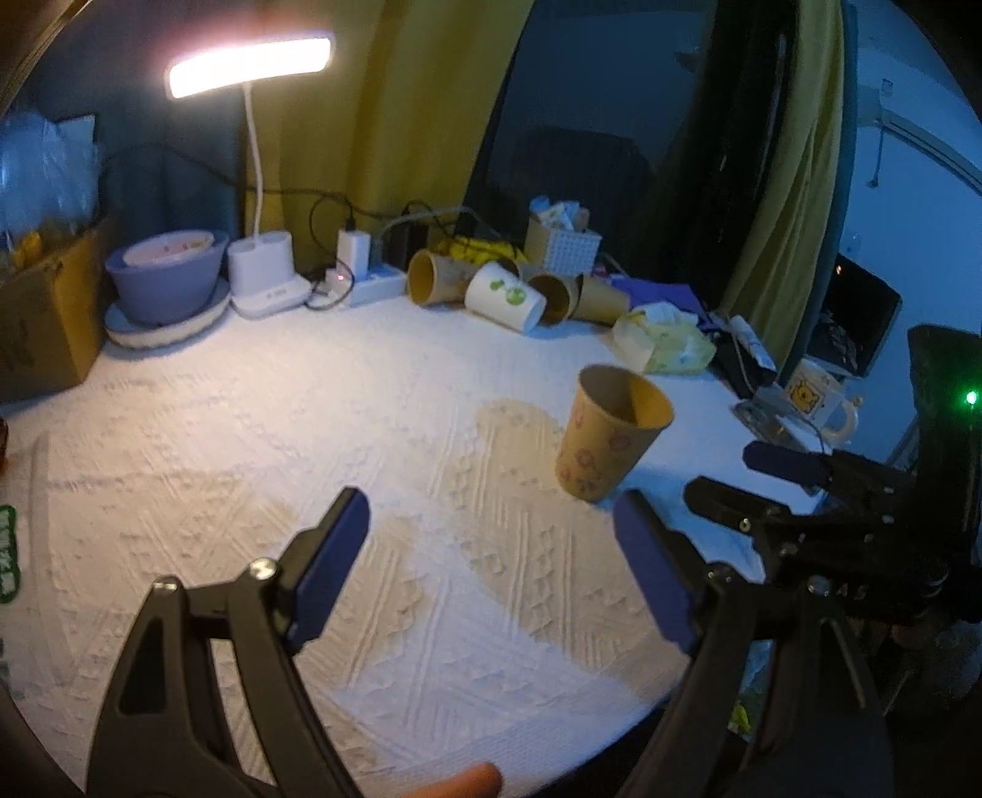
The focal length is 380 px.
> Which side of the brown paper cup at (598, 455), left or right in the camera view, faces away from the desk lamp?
right
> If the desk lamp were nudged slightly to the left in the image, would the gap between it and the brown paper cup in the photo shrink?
no
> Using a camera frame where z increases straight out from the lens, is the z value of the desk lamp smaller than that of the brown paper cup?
no
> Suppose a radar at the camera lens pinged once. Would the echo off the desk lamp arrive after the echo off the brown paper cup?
yes
